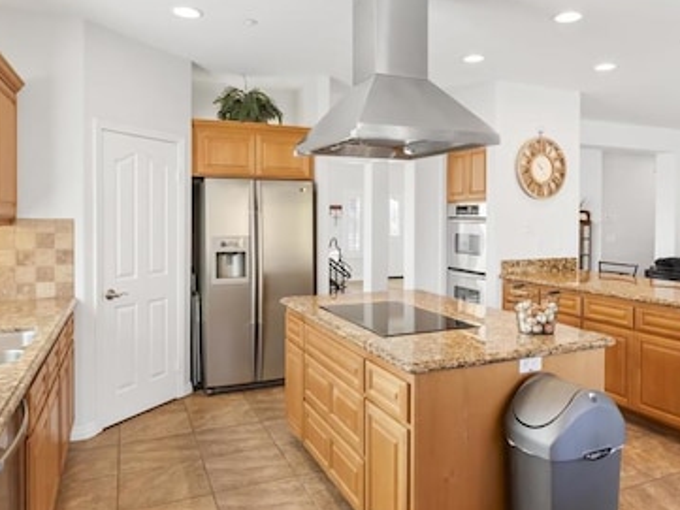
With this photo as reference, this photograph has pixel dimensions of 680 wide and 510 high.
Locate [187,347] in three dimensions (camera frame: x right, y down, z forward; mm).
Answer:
(-1173, 714, 4598)

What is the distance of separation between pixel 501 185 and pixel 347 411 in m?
2.95

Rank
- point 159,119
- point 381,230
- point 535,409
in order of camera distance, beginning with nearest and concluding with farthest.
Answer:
point 535,409 < point 159,119 < point 381,230

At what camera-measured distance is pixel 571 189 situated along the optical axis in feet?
16.9

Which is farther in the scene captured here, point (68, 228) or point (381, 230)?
point (381, 230)

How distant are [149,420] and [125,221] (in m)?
1.38

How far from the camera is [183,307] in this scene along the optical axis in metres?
4.50

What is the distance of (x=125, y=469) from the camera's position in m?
3.33

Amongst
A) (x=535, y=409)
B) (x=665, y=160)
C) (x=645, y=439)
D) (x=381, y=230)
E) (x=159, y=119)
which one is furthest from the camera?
(x=665, y=160)

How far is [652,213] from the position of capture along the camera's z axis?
899 cm

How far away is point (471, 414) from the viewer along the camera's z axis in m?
2.12

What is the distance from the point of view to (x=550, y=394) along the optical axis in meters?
2.00

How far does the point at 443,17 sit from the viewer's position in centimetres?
332

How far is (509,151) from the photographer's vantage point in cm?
487

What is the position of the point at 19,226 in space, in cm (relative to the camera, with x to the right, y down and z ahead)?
(-194, -18, 366)

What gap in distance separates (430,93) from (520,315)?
1150mm

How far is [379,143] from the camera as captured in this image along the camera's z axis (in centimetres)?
292

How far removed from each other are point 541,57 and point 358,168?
6009mm

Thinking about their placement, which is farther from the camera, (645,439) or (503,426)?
(645,439)

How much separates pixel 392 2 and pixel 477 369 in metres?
1.75

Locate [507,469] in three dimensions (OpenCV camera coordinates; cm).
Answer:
(66, 83, 218)

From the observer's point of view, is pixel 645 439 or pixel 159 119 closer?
pixel 645 439

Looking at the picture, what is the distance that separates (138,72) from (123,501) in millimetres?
2747
